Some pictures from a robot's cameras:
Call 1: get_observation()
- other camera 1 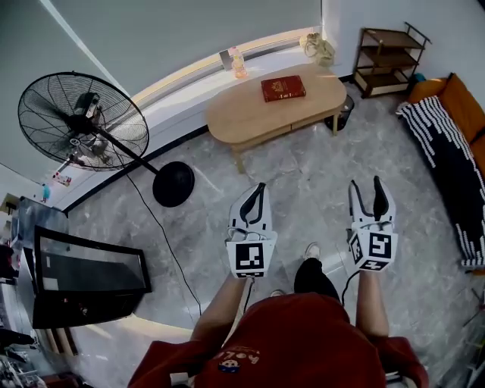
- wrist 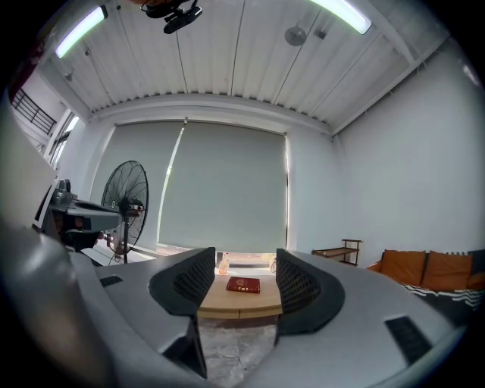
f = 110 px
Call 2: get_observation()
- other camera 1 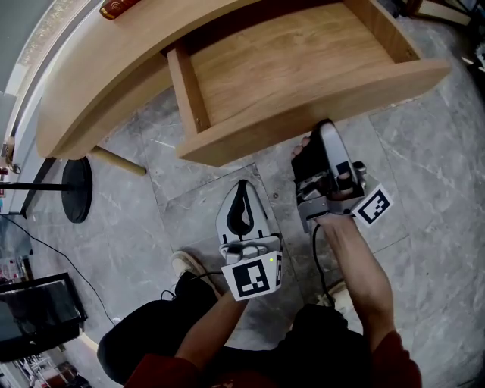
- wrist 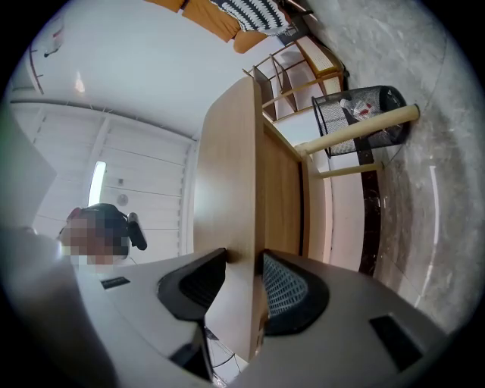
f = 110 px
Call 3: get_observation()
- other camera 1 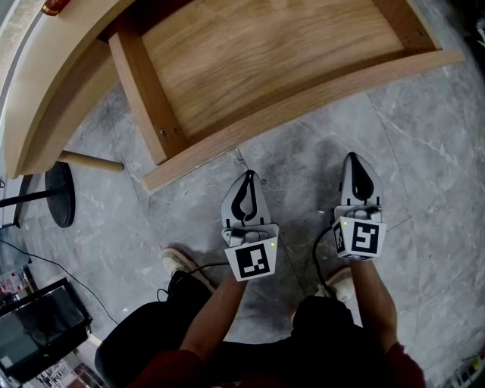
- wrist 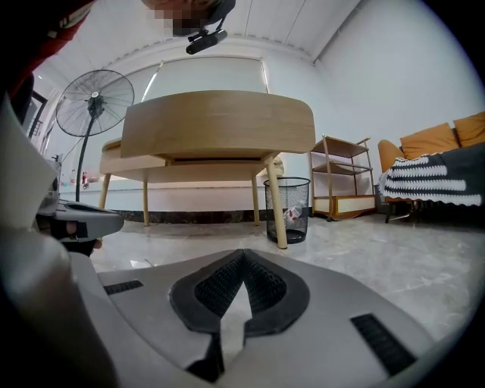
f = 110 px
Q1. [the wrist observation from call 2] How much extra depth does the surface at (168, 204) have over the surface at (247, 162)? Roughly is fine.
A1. 7 ft

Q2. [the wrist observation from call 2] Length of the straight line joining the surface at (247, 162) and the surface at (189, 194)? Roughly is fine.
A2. 8 ft

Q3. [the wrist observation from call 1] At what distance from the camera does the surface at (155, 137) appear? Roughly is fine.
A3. 5 ft

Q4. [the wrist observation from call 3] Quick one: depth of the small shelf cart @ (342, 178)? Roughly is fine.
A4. 4 ft

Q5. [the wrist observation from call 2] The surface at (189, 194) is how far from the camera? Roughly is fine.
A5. 7 ft

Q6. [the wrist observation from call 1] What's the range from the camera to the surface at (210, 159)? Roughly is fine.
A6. 5 ft

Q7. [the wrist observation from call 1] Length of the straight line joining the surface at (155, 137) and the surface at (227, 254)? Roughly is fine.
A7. 7 ft

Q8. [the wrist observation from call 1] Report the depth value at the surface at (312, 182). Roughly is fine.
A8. 5 ft

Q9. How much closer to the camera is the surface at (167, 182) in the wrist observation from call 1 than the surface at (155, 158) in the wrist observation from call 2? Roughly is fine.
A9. 2 ft

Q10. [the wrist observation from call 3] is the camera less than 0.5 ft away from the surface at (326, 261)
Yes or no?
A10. no

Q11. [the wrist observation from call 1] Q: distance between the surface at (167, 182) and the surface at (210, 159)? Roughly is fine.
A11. 2 ft

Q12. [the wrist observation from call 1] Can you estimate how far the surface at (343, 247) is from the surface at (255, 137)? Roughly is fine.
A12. 8 ft

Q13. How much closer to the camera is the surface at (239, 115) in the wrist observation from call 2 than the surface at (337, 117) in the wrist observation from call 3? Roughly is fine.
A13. 4 ft

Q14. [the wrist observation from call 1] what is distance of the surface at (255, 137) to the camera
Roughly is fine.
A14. 6 ft

